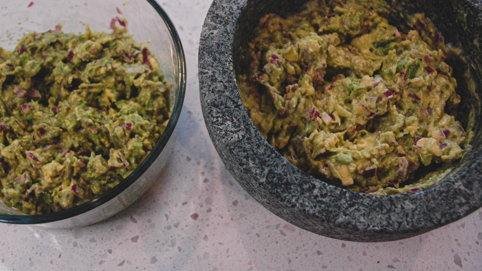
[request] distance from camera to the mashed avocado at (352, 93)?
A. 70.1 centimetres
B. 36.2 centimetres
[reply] B
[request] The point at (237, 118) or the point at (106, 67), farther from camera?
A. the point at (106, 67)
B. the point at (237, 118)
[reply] A
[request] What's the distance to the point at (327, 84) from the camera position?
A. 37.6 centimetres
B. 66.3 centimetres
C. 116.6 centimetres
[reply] A
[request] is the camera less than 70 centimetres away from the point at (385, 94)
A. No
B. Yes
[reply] B
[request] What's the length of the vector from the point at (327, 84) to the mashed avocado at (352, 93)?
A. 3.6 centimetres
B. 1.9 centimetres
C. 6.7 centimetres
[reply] B
